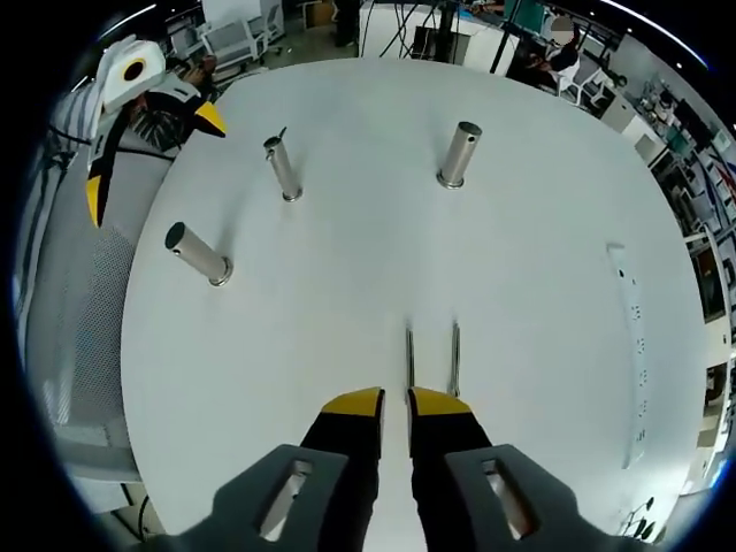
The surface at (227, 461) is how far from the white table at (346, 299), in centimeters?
Around 16.2 cm
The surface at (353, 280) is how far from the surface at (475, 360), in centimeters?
Around 10.2 cm
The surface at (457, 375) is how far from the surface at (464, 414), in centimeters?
Around 7.4 cm
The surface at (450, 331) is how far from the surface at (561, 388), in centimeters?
Around 11.4 cm
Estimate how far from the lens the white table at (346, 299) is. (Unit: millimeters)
Around 164 mm
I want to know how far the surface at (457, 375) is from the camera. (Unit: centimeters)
Around 14.7 cm
